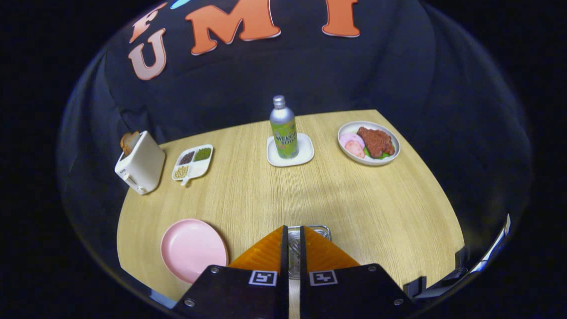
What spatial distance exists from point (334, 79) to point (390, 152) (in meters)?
0.414

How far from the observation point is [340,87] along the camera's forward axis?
60.2cm

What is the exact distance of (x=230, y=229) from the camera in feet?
1.085

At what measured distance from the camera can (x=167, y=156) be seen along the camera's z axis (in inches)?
23.66

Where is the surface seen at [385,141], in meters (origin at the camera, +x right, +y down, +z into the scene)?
(0.294, -0.062, 0.404)

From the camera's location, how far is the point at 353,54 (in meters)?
0.474

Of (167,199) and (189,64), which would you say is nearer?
(167,199)

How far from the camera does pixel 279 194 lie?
0.383m

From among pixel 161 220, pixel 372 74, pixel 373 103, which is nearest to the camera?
pixel 161 220

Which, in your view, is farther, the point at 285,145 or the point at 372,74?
the point at 372,74

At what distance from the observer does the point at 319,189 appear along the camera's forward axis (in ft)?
1.228

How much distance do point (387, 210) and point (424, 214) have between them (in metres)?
0.110

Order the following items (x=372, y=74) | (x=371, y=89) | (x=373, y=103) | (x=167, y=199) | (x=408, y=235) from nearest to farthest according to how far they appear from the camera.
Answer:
(x=408, y=235)
(x=167, y=199)
(x=372, y=74)
(x=371, y=89)
(x=373, y=103)

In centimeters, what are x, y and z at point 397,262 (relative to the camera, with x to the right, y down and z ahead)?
(22.0, 23.5, 19.7)

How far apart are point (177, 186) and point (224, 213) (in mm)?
234

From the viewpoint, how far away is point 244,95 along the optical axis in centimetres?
63.7

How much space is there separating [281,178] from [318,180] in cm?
9.5

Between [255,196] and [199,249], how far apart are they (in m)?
0.212

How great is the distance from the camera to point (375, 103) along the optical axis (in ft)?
2.137

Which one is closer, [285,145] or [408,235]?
[408,235]

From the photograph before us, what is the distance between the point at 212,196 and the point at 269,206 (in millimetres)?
172

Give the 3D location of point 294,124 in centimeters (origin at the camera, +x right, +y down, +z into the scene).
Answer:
(2.7, -9.8, 39.0)

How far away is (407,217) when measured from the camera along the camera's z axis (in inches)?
10.47
